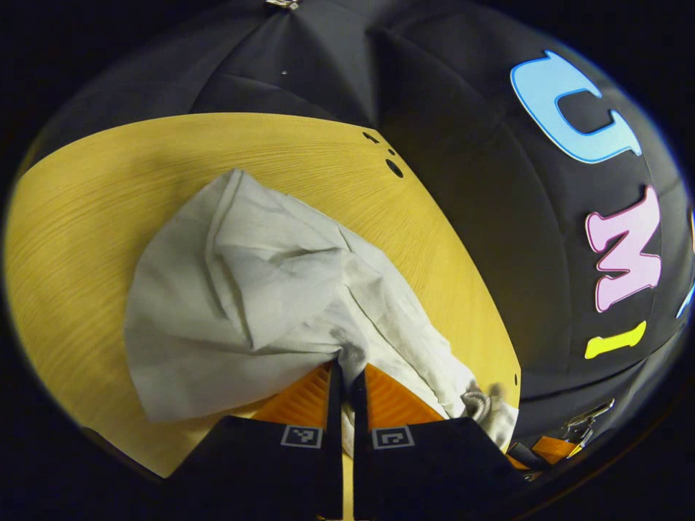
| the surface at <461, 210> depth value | 51.5 cm |
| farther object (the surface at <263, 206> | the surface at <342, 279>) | The surface at <342, 279> |
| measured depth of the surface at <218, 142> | 13.9 cm |
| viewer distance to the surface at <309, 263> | 14.6 cm |
